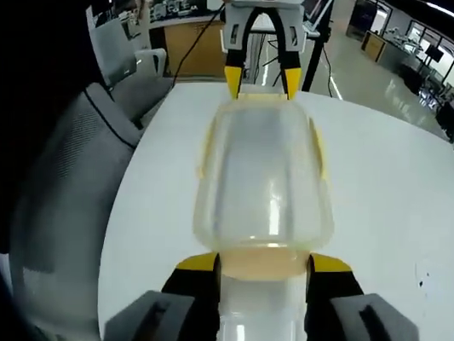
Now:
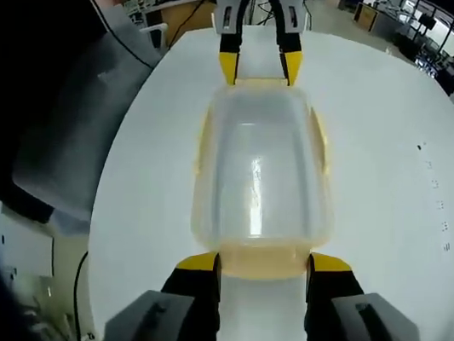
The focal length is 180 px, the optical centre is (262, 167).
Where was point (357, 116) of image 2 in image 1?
[369, 271]
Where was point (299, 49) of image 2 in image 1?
moved
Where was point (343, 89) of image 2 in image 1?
[364, 227]
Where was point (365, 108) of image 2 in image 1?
[381, 254]
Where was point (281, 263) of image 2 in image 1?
moved
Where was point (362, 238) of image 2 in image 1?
out of view
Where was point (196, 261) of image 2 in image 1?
on the gripper
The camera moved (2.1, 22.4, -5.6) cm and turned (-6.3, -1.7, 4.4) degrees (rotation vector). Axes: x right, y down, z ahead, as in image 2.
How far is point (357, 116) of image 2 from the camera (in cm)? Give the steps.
Same point in image 1: (369, 271)
Lens distortion: too large to triangulate
Estimated depth: about 28.5 cm
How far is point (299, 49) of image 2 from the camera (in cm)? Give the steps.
Same point in image 1: it moved, so can't triangulate
Estimated depth: about 16.9 cm
